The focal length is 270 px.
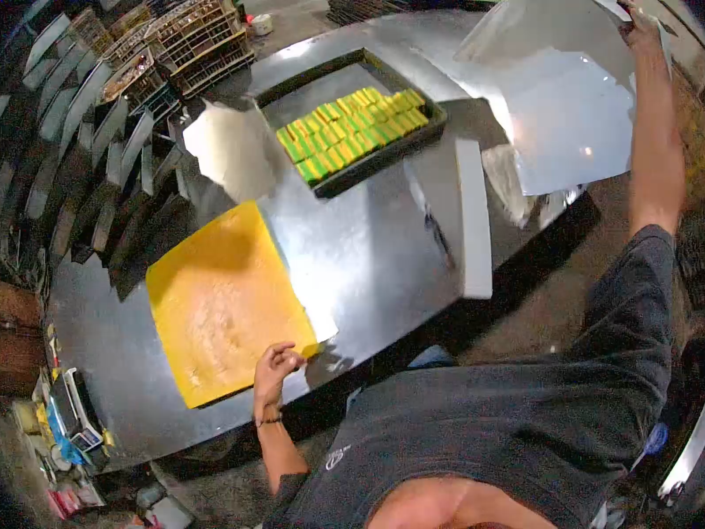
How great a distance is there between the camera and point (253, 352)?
1.851 feet

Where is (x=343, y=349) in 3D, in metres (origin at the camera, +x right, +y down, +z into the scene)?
(-0.021, 0.189, 0.586)

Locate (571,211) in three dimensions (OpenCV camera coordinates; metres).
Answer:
(0.663, -0.161, 0.609)

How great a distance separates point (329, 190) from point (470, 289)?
0.418 metres

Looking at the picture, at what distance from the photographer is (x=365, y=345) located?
0.585 metres

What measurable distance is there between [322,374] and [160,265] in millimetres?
538

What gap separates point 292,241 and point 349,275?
172 millimetres

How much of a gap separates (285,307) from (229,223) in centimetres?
26.6

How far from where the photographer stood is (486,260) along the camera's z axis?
58.9 cm

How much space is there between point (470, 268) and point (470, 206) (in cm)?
15.7

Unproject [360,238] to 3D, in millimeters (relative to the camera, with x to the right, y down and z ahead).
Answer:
(20, -61, 643)

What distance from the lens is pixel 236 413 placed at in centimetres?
56.9

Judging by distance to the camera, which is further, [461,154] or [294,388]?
[461,154]

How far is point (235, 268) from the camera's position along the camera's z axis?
61.1cm

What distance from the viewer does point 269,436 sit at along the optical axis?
0.386 metres

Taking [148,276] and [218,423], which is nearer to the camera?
[218,423]

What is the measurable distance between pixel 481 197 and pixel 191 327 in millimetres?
807

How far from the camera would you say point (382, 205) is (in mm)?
651

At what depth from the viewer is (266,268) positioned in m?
0.607

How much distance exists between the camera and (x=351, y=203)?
668mm
